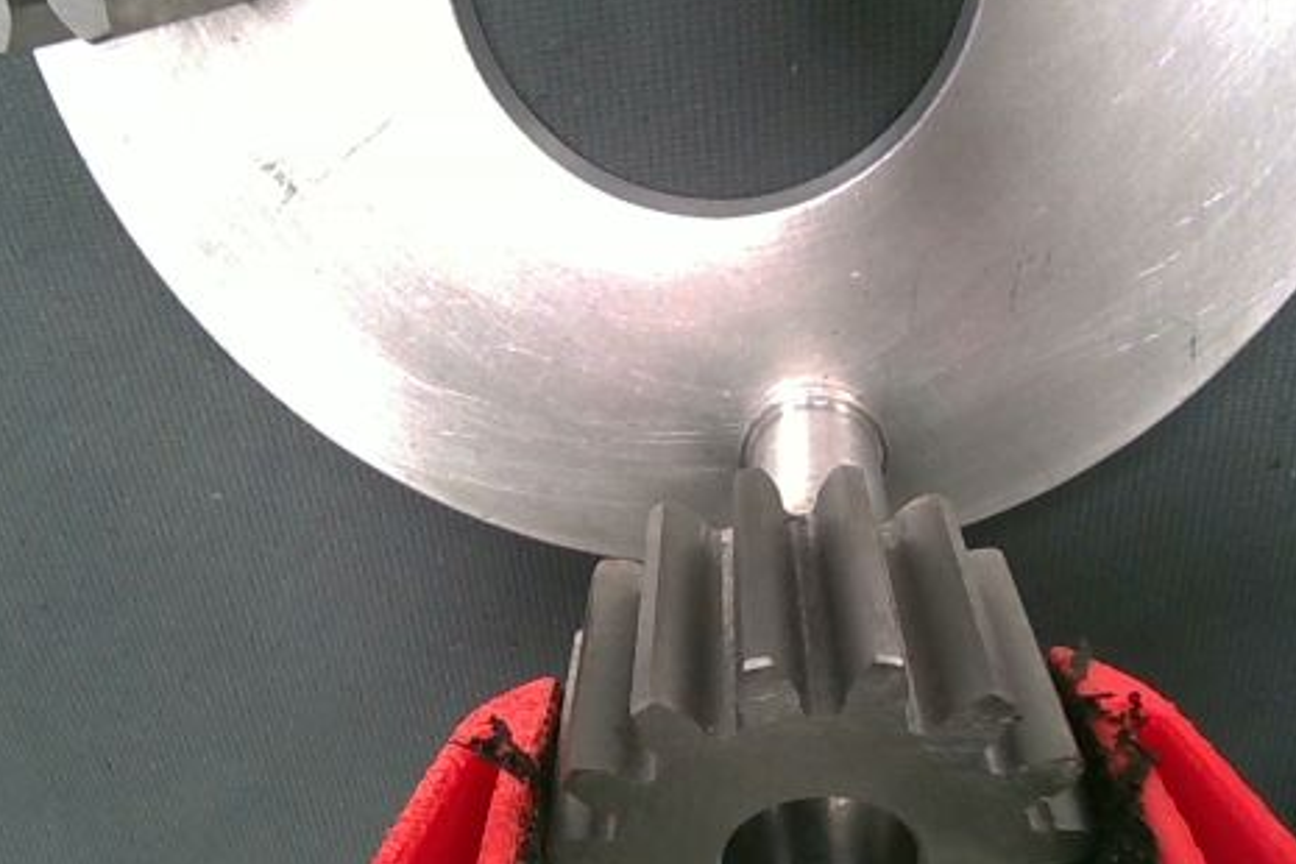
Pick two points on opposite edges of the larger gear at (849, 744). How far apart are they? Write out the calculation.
True size: about 3.6 cm
Edges: (561, 753), (1071, 738)
Size in the image = sqrt((1071 - 561)^2 + (753 - 738)^2) = 510 px
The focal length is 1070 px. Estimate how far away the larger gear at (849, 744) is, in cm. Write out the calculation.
Depth = focal length * true size / size in the image = 1070 * 3.6 / 510 = 7.6 cm
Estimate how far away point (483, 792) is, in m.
0.076
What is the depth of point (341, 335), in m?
0.118
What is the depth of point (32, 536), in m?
0.143
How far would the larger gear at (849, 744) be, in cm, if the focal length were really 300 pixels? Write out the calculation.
Depth = focal length * true size / size in the image = 300 * 3.6 / 510 = 2.1 cm
